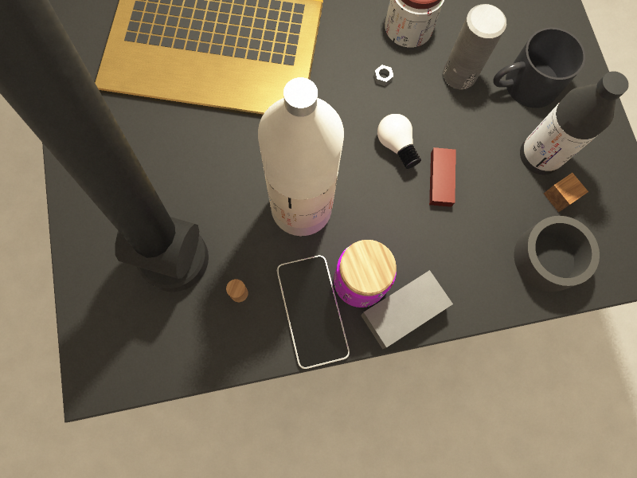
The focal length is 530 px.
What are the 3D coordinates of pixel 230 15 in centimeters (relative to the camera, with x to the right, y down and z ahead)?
(-13.8, -35.0, 83.5)

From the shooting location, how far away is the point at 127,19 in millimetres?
828

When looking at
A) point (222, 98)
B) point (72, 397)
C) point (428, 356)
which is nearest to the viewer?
point (72, 397)

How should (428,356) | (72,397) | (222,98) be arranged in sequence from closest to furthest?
(72,397) → (222,98) → (428,356)

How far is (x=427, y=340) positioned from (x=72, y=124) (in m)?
0.525

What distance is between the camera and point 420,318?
0.695 meters

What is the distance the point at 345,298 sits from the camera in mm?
699

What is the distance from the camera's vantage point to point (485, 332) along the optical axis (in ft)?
2.390

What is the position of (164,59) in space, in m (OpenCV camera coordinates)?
(-0.235, -0.273, 0.811)

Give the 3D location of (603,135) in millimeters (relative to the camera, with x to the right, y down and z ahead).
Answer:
(433, -157, 811)

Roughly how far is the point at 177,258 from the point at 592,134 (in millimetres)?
530

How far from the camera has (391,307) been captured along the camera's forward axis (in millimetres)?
698

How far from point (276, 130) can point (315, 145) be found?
40 mm

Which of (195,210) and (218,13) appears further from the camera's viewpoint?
(218,13)

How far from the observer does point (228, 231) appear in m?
0.755

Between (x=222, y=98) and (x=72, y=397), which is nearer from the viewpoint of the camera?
(x=72, y=397)

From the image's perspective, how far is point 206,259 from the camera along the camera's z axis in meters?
0.726

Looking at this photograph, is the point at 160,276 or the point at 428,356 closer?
the point at 160,276

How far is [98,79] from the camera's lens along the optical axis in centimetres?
79.9

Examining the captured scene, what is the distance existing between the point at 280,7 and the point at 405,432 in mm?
1016

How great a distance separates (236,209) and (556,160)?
0.454m

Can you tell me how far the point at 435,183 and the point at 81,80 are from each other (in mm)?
527

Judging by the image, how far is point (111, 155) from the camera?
0.416m
